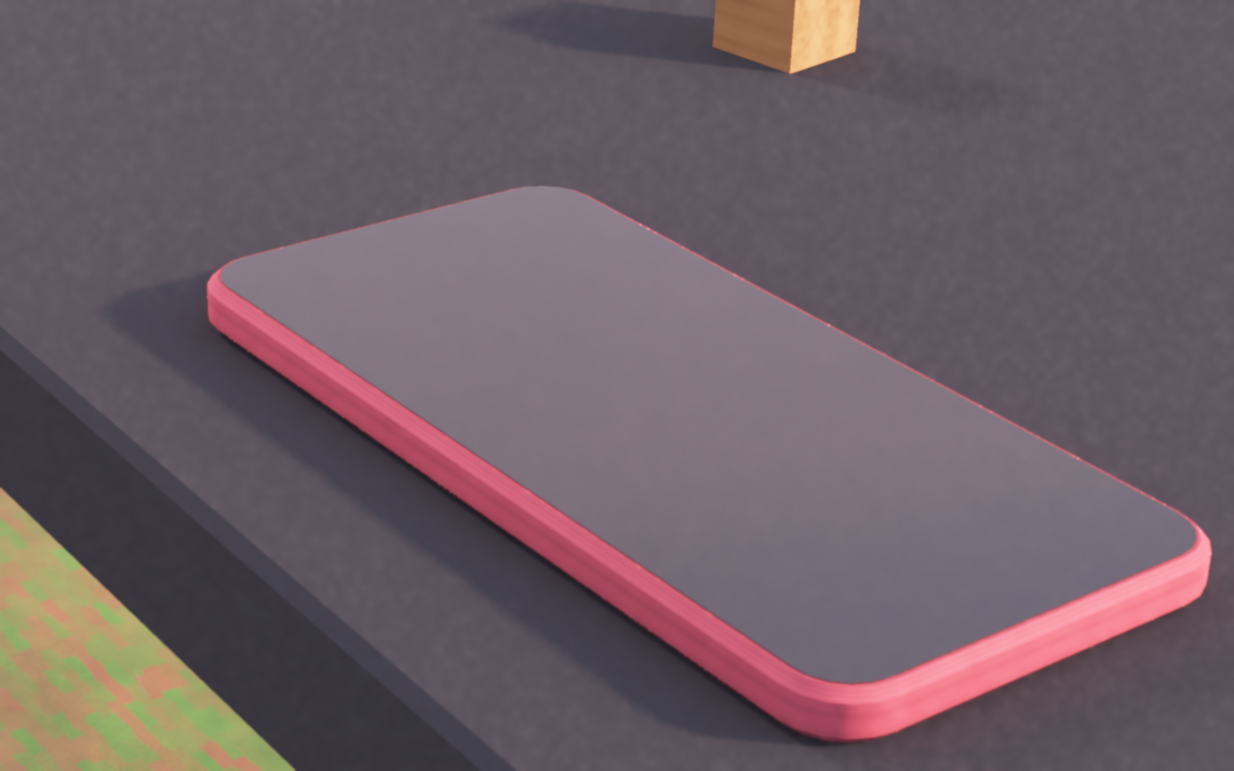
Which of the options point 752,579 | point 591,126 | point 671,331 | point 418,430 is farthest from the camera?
point 591,126

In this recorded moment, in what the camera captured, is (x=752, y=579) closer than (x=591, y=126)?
Yes

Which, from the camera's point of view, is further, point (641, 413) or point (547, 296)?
point (547, 296)

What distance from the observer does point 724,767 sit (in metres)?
0.327

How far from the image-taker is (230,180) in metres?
0.484

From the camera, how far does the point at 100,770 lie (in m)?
1.532

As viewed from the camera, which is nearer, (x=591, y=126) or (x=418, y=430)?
(x=418, y=430)

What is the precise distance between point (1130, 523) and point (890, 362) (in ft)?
0.180

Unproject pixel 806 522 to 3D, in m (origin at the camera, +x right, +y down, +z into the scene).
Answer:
(0.025, 0.018, 0.365)

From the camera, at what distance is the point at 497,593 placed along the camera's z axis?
0.361 metres

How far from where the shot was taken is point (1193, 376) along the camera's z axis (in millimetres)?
430

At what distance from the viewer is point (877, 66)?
0.553 m

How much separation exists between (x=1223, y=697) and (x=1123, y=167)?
183 millimetres

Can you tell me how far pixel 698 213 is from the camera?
1.575 ft

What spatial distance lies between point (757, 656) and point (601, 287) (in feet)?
0.354

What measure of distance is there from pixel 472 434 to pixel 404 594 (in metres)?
0.032

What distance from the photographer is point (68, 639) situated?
5.422 ft

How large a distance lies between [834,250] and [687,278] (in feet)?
0.140

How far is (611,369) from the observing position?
15.90 inches

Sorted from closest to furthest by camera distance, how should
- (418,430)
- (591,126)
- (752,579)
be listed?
(752,579) → (418,430) → (591,126)

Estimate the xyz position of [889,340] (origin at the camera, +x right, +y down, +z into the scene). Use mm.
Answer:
(44, -7, 437)

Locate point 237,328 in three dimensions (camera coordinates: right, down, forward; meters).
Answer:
(-0.059, -0.009, 0.420)
